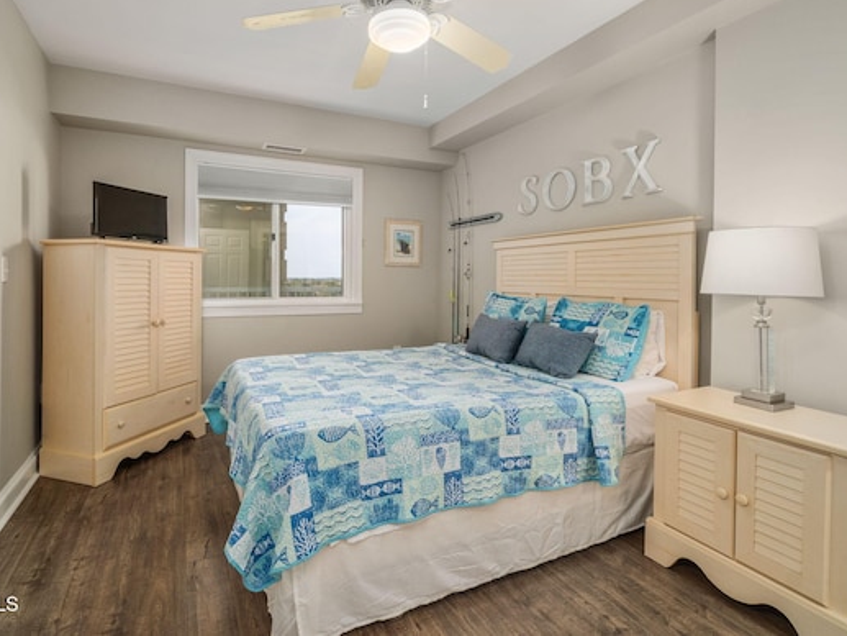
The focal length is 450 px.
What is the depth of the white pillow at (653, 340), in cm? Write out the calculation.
Opposite edges: (662, 310), (645, 378)
Physical size ≈ 39.2 cm
Apparent size = √((662 - 645)² + (378 - 310)²) = 70 px
Distance from the camera = focal length · physical size / apparent size = 450 · 39.2 / 70 = 252.0 cm
